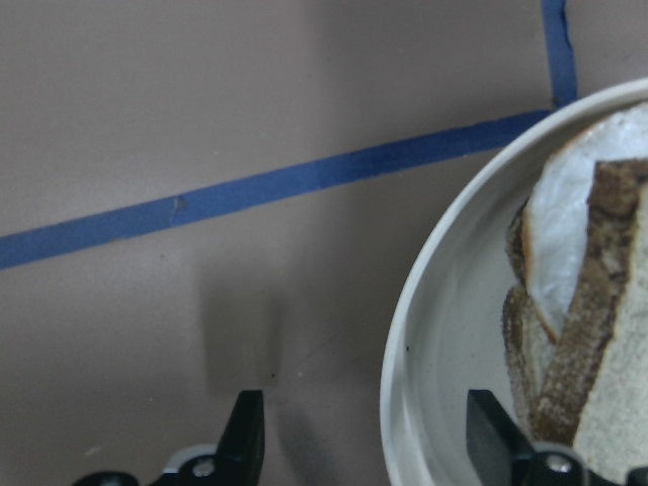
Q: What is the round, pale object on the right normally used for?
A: It is normally used for holding or serving food.
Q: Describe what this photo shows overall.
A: A pale round dish holding slices of bread with something white between them sits at the right on a grey-brown surface. Blue lines run across the surface, and dark gripper fingers show along the bottom edge.
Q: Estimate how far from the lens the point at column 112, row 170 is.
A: 14.7 cm
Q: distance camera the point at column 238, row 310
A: 16.1 cm
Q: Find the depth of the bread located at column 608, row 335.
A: 12.6 cm
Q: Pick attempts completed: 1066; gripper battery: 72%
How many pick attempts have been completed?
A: 1066 pick attempts have been completed.
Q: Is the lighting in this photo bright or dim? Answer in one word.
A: Dim
